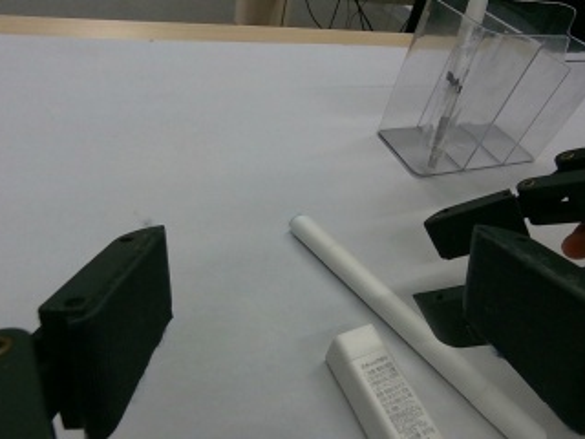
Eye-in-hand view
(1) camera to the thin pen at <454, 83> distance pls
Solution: 0.235 metres.
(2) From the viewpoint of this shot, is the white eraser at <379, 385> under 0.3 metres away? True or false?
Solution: True.
